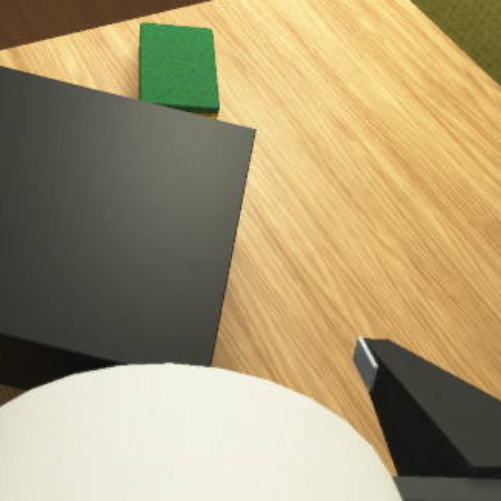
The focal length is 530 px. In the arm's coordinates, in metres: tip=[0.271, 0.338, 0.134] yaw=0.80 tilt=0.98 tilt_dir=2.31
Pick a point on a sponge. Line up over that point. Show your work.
Sponge: pixel (179, 68)
Spot straight below the gripper: (140, 445)
Error right in the picture: about 0.012 m
Error up in the picture: about 0.269 m
Picture right, in the arm's axes = (cos(yaw), sin(yaw)) = (cos(0.80), sin(0.80)) = (0.697, 0.717)
Picture up, in the arm's axes = (-sin(yaw), cos(yaw)) = (-0.717, 0.697)
Move = error right * picture right + error up * picture up = 0.012 * (0.697, 0.717) + 0.269 * (-0.717, 0.697) = (-0.185, 0.196) m
New position = tip + move = (0.271, 0.338) + (-0.185, 0.196) = (0.086, 0.534) m
Length of the move = sqrt((-0.185)^2 + 0.196^2) = 0.270 m
Lined up before the move (within 0.02 m)? 0.270 >= 0.02, so no
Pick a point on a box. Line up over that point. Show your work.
Box: pixel (5, 222)
Spot straight below the gripper: (140, 445)
Error right in the picture: about -0.072 m
Error up in the picture: about 0.085 m
Picture right, in the arm's axes = (cos(yaw), sin(yaw)) = (cos(0.80), sin(0.80)) = (0.697, 0.717)
Picture up, in the arm's axes = (-sin(yaw), cos(yaw)) = (-0.717, 0.697)
Move = error right * picture right + error up * picture up = -0.072 * (0.697, 0.717) + 0.085 * (-0.717, 0.697) = (-0.111, 0.008) m
New position = tip + move = (0.271, 0.338) + (-0.111, 0.008) = (0.160, 0.346) m
Length of the move = sqrt((-0.111)^2 + 0.008^2) = 0.111 m
Lined up before the move (within 0.02 m)? 0.111 >= 0.02, so no
